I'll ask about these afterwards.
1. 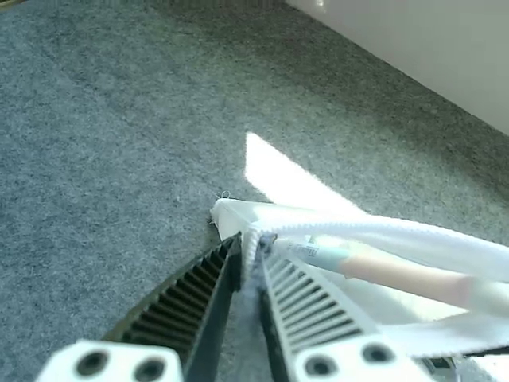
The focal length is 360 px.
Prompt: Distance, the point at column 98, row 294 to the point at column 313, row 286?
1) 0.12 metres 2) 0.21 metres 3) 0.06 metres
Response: 2

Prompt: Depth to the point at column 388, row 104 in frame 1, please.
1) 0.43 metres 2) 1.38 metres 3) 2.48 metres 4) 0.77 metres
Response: 1

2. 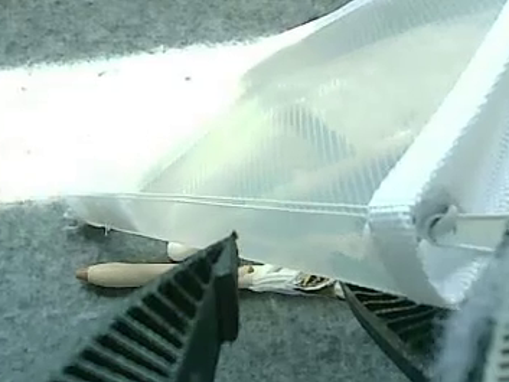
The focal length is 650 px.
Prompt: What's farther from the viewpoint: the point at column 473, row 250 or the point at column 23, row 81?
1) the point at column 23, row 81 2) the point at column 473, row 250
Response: 1

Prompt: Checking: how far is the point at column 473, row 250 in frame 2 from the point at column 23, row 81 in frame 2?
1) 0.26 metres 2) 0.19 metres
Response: 1

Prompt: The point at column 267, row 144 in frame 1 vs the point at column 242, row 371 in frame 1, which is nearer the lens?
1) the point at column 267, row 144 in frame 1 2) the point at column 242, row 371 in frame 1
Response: 2

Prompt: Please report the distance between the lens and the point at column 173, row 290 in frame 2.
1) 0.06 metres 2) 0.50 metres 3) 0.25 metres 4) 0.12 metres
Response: 4

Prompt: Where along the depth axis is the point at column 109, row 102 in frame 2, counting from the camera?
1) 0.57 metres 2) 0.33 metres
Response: 2

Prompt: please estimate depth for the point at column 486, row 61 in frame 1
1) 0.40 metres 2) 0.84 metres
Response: 1

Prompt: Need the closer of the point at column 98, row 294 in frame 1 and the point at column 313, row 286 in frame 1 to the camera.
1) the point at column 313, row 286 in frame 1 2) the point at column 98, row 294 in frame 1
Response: 1

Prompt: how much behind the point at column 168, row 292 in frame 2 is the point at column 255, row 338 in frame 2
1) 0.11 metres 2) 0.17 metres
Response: 2

